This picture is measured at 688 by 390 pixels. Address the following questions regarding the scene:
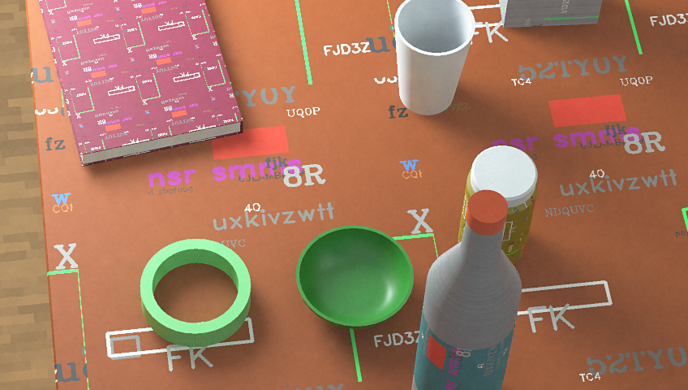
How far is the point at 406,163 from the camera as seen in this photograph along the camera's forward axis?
200.6cm

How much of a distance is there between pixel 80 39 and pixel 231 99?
15.9 centimetres

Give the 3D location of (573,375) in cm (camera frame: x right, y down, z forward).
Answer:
(20.0, 15.8, 188.9)

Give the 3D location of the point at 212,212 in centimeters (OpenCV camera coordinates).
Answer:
(-12.0, 1.6, 196.8)

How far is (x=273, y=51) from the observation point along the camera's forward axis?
2072 mm

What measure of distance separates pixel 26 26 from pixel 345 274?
1.447m

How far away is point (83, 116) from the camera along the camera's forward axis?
199.7 centimetres

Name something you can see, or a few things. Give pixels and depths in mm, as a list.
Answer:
- bowl (354, 276): 1932 mm
- cup (436, 36): 2023 mm

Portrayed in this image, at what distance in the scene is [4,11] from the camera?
3273 mm

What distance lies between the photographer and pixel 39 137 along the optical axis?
2006 mm

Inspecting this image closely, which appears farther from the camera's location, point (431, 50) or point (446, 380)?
point (431, 50)

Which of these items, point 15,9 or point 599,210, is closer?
point 599,210

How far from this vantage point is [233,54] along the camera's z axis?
206.8cm

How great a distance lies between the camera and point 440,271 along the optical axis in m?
1.698

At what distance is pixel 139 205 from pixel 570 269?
15.55 inches

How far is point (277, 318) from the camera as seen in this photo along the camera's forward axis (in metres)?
1.909

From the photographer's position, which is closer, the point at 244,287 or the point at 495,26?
the point at 244,287

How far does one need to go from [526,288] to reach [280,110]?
0.961 feet
